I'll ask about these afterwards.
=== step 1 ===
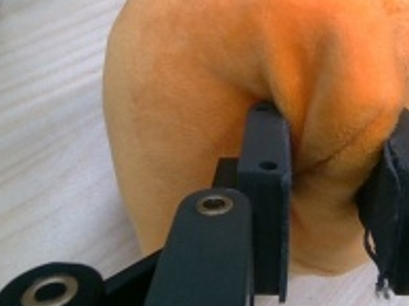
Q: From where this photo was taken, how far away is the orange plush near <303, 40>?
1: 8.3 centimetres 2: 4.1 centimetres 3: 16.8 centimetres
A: 1
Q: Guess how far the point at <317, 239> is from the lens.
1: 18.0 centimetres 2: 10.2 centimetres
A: 2
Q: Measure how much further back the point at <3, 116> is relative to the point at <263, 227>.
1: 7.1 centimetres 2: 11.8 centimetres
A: 2
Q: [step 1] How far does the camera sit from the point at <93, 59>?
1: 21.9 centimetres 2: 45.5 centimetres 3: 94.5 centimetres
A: 1
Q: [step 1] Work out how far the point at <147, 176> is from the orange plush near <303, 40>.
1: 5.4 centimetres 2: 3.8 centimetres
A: 1
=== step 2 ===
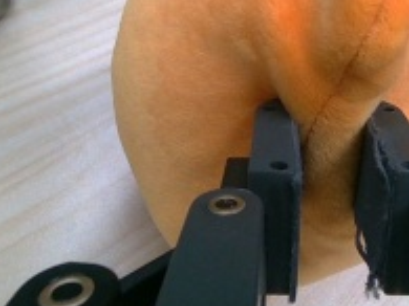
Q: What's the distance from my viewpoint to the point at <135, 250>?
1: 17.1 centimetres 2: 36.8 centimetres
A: 1
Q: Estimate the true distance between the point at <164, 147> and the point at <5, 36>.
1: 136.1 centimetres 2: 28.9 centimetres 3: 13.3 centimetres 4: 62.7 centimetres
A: 3
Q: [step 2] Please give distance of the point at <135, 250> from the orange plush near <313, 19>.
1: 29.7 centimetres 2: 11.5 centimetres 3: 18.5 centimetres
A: 2
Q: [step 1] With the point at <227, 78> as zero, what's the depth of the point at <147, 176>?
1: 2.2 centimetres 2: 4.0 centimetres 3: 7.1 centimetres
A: 1
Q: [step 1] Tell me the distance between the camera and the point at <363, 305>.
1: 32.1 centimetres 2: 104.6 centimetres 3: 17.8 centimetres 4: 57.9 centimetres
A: 3
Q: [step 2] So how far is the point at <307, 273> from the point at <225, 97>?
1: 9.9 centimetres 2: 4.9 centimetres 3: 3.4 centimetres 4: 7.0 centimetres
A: 2
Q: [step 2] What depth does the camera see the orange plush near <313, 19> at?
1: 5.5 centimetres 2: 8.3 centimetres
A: 2
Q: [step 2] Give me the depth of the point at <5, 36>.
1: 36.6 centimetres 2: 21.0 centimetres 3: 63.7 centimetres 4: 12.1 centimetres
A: 2
